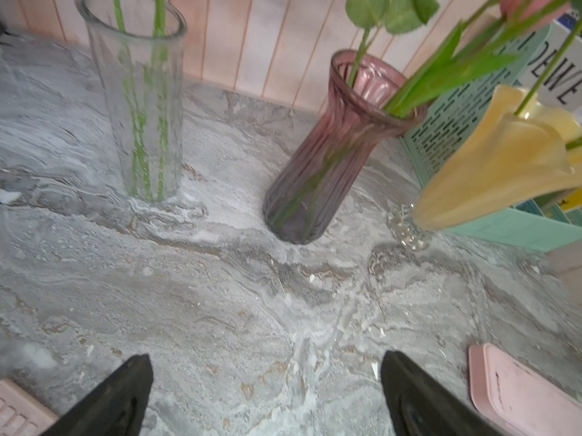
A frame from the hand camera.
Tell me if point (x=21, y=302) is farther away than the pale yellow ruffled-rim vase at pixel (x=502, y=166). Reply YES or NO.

NO.

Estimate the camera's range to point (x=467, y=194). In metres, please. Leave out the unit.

0.356

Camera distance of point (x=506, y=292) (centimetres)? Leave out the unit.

49.4

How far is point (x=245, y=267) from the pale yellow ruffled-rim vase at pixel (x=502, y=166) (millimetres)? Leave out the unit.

330

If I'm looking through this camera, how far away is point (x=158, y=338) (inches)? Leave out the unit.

9.5

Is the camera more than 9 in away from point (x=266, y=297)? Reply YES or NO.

YES.

